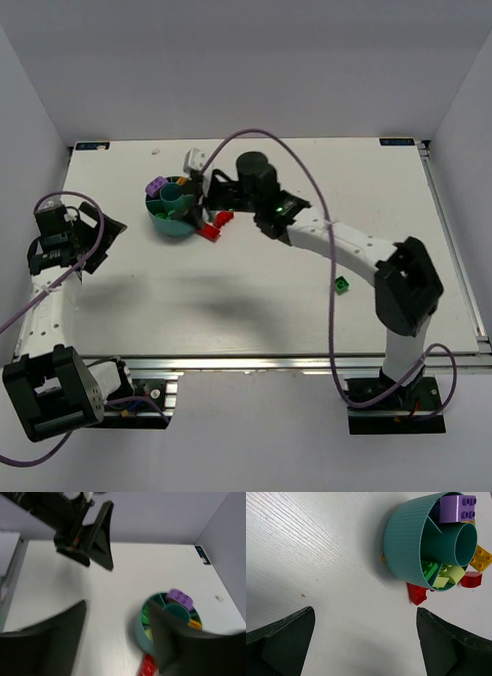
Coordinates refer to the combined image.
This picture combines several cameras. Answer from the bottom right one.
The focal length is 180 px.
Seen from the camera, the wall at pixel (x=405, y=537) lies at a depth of 25.5 cm.
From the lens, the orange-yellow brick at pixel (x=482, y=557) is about 29.5 cm away.
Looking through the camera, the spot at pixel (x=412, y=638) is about 43.6 cm away.
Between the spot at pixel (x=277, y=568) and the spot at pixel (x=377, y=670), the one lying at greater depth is the spot at pixel (x=377, y=670).
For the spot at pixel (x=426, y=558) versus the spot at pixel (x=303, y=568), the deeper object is the spot at pixel (x=426, y=558).
